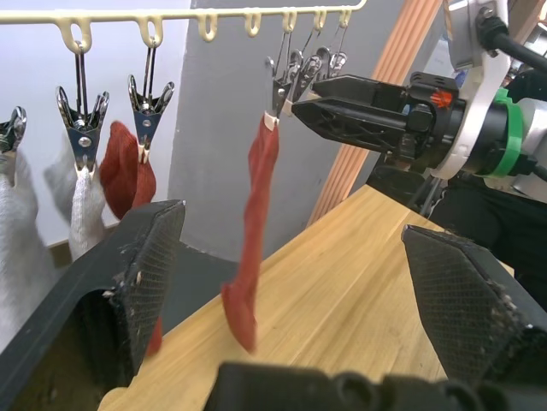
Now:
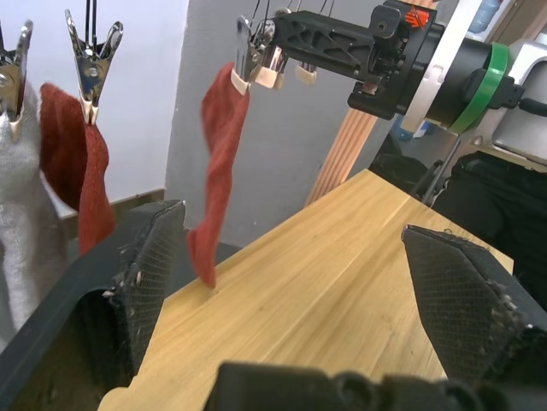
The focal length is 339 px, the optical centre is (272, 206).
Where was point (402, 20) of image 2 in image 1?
moved
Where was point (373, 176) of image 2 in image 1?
[373, 192]
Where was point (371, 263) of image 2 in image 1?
[376, 278]
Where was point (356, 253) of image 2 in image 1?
[362, 268]
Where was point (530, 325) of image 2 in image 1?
on the gripper
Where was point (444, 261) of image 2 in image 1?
on the gripper
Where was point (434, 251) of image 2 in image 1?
on the gripper
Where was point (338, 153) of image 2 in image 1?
[340, 171]
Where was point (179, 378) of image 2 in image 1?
[201, 398]
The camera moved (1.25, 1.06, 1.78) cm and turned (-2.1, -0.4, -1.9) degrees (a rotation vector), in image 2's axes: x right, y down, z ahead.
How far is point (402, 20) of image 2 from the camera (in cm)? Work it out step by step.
Same point in image 1: it moved, so can't triangulate
Depth by eye ≈ 18.0 cm
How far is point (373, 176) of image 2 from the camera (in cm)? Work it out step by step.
Same point in image 1: (373, 192)
Lens distortion: small
With the camera's turn undone = (373, 192) rotated by (2.1, 0.4, 1.9) degrees = (376, 183)
Disparity in y = 183 − 176 = 7 px, too small to triangulate
Depth by eye ≈ 67.1 cm
